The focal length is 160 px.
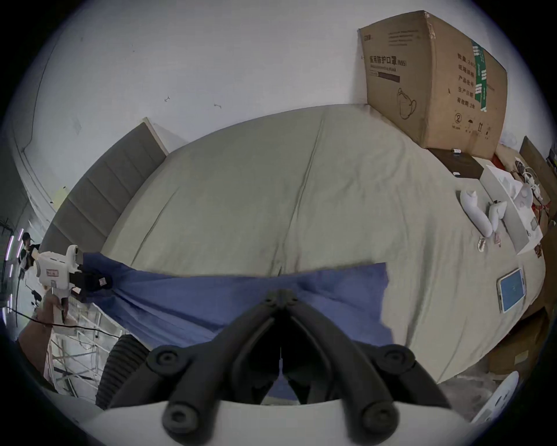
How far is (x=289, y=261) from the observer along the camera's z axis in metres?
0.272

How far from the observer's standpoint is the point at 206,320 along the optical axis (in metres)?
0.223

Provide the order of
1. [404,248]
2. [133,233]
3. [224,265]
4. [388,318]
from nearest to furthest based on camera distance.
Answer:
[388,318] < [404,248] < [224,265] < [133,233]

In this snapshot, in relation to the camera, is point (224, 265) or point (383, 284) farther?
point (224, 265)

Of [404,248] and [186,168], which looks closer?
[404,248]

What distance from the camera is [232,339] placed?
0.189 feet

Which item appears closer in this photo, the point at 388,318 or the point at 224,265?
the point at 388,318

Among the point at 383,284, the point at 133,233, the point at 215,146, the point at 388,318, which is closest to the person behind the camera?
the point at 388,318

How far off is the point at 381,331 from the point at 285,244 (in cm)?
21.2

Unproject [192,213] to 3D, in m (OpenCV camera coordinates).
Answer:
(-0.245, -0.027, 0.428)

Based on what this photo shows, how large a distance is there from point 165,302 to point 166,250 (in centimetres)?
15.6

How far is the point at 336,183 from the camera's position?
357 mm

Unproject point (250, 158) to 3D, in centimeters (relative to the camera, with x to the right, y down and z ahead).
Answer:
(-9.7, -22.5, 53.5)

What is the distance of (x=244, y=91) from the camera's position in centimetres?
77.2

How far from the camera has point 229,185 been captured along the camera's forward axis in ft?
1.517

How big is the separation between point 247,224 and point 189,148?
2.997 ft

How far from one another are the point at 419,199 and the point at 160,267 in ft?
2.069

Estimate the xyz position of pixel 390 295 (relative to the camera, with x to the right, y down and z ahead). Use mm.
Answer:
(166, 107, 193)

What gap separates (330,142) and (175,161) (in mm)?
876

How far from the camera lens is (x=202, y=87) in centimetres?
72.9

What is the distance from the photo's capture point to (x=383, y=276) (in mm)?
209

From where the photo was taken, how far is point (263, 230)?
326 mm

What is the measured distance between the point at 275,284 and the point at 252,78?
1054 mm
